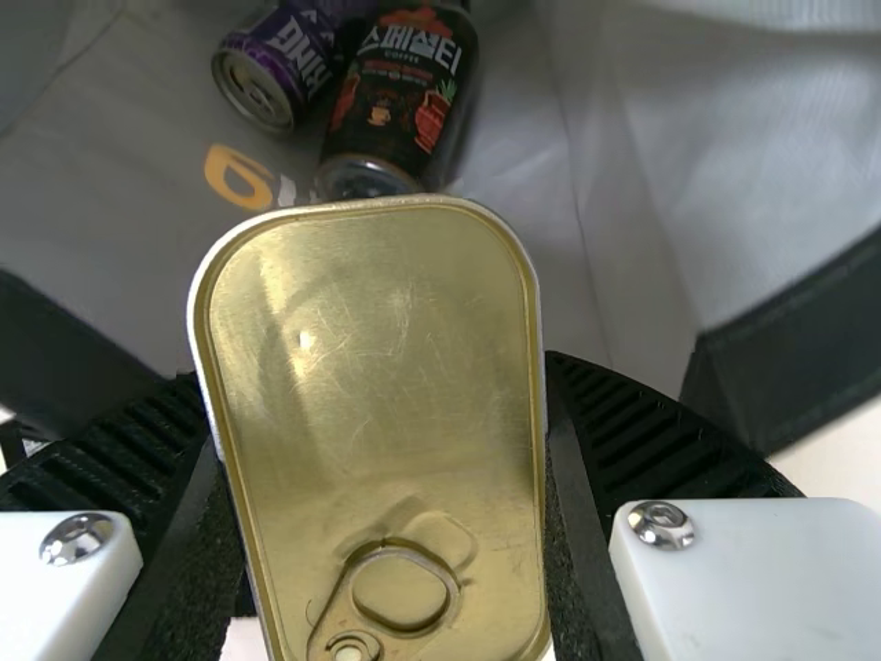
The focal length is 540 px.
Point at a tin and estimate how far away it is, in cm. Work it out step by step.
Location: (379, 400)
Edge pixels: (215, 432), (544, 426)
Size in pixels = √((544 − 215)² + (432 − 426)²) = 329 px
Physical size ≈ 5.5 cm
Distance from the camera = focal length × physical size / size in pixels = 540 × 5.5 / 329 = 9.0 cm
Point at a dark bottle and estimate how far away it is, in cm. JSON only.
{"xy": [397, 99], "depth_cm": 27.4}
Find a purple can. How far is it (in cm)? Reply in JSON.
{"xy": [262, 72], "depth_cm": 28.2}
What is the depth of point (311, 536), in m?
0.093
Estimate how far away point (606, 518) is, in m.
0.072
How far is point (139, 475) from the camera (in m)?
0.079
